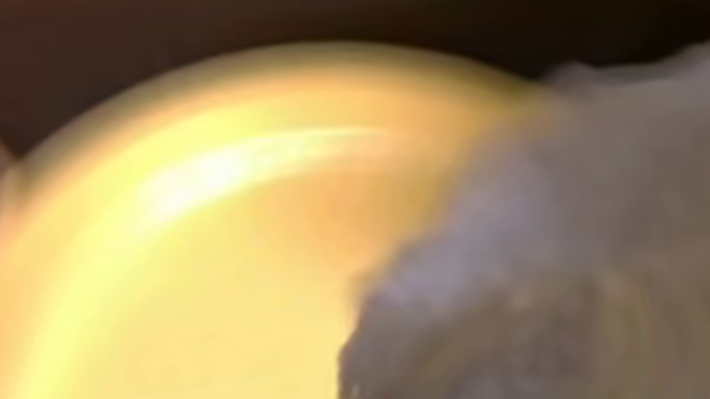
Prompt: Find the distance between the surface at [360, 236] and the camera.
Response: Approx. 19.4 cm

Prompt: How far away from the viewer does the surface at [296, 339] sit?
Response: Approx. 19.4 cm

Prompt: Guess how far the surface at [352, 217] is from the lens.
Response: Approx. 19.5 cm

